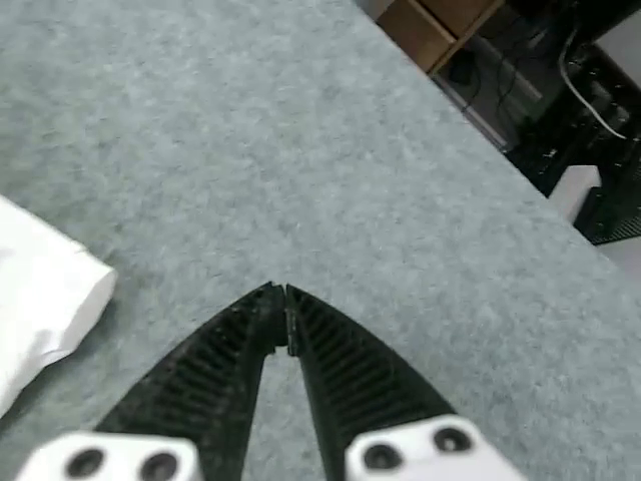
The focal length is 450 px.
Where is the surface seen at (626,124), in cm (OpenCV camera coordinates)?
(95.9, -33.9, 140.1)

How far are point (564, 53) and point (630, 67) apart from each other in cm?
20.5

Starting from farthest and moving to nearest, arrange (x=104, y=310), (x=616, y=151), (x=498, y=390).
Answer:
1. (x=616, y=151)
2. (x=498, y=390)
3. (x=104, y=310)

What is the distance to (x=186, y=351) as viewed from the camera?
0.103 m

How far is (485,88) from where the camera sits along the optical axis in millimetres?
1468

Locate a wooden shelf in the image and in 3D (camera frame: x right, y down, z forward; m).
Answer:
[431,30], at (0.291, -0.510, 1.142)

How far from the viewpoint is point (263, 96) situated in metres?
0.307

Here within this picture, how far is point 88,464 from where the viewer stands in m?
0.073

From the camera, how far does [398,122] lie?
333 mm

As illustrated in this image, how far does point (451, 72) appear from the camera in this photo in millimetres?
1439

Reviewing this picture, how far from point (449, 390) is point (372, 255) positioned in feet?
0.330

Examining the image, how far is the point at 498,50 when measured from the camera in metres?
1.523

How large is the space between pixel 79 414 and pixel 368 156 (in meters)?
0.232

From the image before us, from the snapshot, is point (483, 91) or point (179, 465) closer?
point (179, 465)

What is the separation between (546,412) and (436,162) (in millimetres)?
189

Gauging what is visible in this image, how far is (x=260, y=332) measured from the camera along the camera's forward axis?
115mm

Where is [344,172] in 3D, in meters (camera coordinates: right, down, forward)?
(0.020, -0.042, 0.310)

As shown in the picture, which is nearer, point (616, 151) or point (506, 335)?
point (506, 335)
